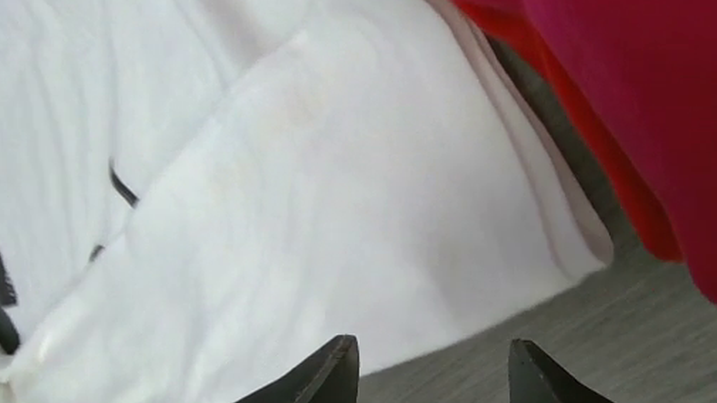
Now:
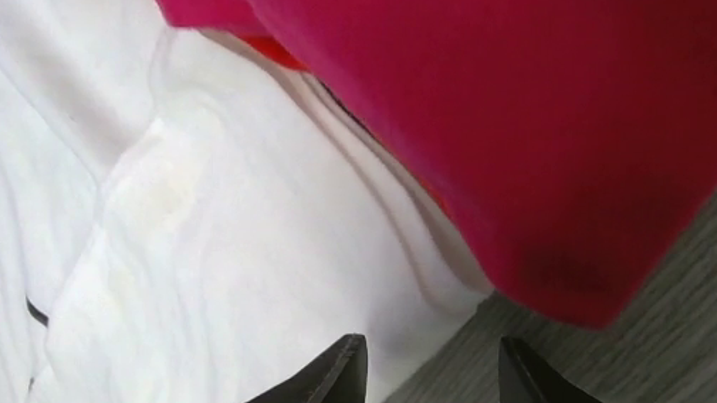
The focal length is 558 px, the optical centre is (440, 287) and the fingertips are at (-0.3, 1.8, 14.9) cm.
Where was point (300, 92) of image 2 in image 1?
[467, 45]
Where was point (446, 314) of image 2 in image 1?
[562, 273]
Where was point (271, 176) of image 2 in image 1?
[416, 114]
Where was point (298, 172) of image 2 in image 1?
[445, 118]
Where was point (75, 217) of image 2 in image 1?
[182, 102]
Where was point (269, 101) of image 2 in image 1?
[436, 46]
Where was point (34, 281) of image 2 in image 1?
[124, 155]
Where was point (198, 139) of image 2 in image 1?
[343, 62]
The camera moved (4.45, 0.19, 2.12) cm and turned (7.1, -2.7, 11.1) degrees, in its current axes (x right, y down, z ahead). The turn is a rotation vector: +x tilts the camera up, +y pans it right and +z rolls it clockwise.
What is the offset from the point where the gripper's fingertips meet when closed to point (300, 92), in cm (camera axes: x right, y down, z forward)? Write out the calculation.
Match in image 1: (467, 45)
Lens distortion: small
Corrected for the turn = (467, 45) rotated by (-7.1, 2.7, -11.1) degrees = (453, 120)
Parallax in x = 453 − 300 = 153 px
Pixels from centre = 453 − 440 = 13 px
Depth = (focal length × move right − pixels from centre × move ahead) ÷ parallax = (558 × 4.45 − 13 × 2.12) ÷ 153 = (2483.1 − 27.56) ÷ 153 = 2455.54 ÷ 153 = 16.0 cm
Right of the camera = (x − centre x) × depth ÷ focal length = (300 − 440) × 16.0 ÷ 558 = -4.0 cm
Down from the camera = (y − centre y) × depth ÷ focal length = (92 − 287) × 16.0 ÷ 558 = -5.6 cm
From the fingertips = (right, down, depth) − fingertips = (-4.0, -5.6, 16.0) − (-0.3, 1.8, 14.9) = (-3.7, -7.4, 1.1) cm
If I closed now, would that point be between the fingertips? no
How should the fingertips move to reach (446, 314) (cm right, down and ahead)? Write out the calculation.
Match in image 1: (562, 273)
Lens distortion: small
Corrected for the turn = (562, 273) rotated by (-7.1, 2.7, -11.1) degrees = (592, 316)
Parallax in x = 592 − 446 = 146 px
Pixels from centre = 592 − 440 = 152 px
Depth = (focal length × move right − pixels from centre × move ahead) ÷ parallax = (558 × 4.45 − 152 × 2.12) ÷ 146 = (2483.1 − 322.24) ÷ 146 = 2160.86 ÷ 146 = 14.8 cm
Right of the camera = (x − centre x) × depth ÷ focal length = (446 − 440) × 14.8 ÷ 558 = 0.2 cm
Down from the camera = (y − centre y) × depth ÷ focal length = (314 − 287) × 14.8 ÷ 558 = 0.7 cm
From the fingertips = (right, down, depth) − fingertips = (0.2, 0.7, 14.8) − (-0.3, 1.8, 14.9) = (0.5, -1.1, -0.1) cm
If I closed now, would that point be between the fingertips? maybe
